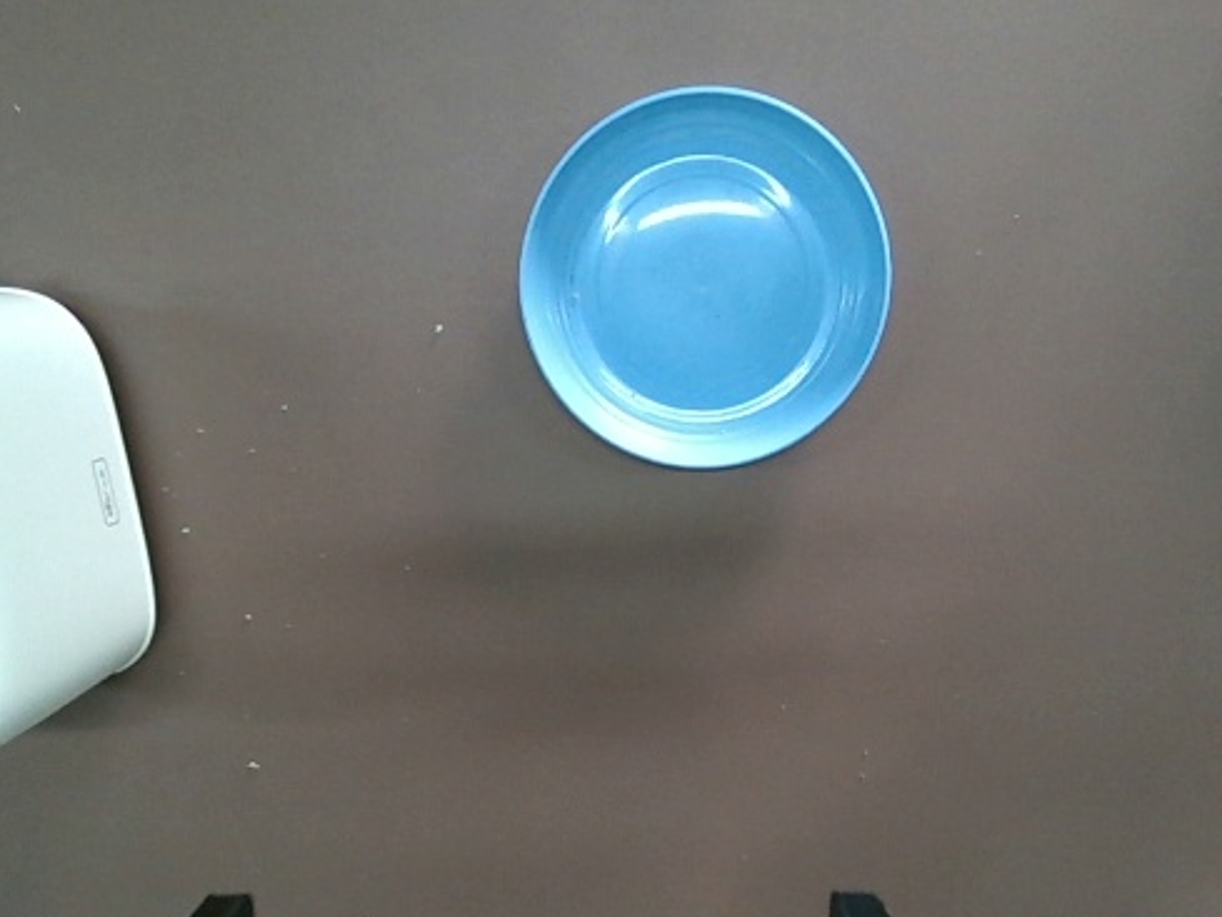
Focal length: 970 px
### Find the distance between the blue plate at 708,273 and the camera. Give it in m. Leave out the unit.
0.535

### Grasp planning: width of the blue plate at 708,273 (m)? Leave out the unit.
0.198

